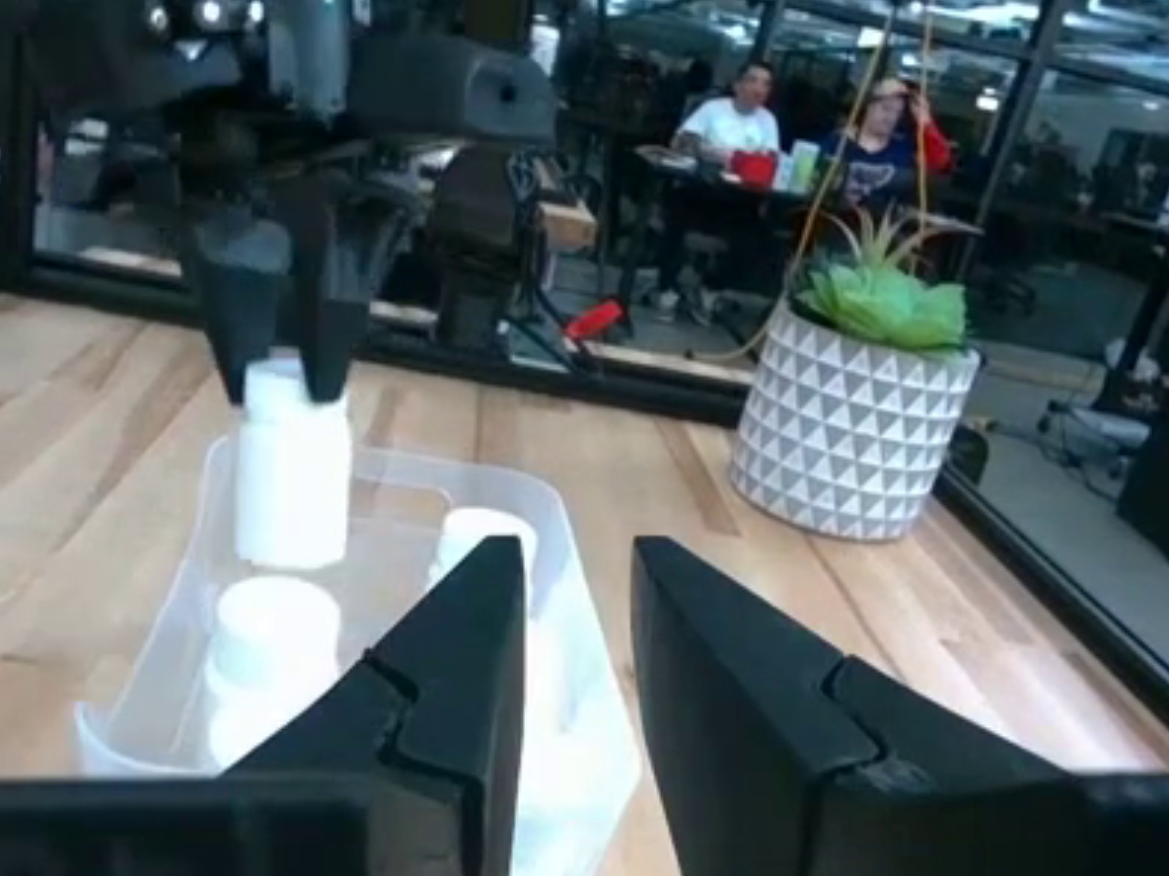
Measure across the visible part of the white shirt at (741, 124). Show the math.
Real span: about 32.8 cm
Endpoints: (685, 124), (776, 124)
Span in pixels = 776 - 685 = 91 px
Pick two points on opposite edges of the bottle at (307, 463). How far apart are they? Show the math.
Real span: about 3.6 cm
Endpoints: (238, 463), (350, 463)
Span in pixels = 350 - 238 = 112 px
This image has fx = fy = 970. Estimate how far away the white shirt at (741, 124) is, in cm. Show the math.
Depth = focal length * real span / span in pixels = 970 * 32.8 / 91 = 349.6 cm
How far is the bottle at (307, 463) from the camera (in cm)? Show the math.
Depth = focal length * real span / span in pixels = 970 * 3.6 / 112 = 31.2 cm
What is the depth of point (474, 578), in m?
0.092
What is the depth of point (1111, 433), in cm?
348.4
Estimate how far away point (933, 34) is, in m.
3.758
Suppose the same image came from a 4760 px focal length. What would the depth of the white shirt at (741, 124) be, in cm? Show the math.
Depth = focal length * real span / span in pixels = 4760 * 32.8 / 91 = 1715.7 cm
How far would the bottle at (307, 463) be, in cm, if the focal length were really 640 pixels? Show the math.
Depth = focal length * real span / span in pixels = 640 * 3.6 / 112 = 20.6 cm
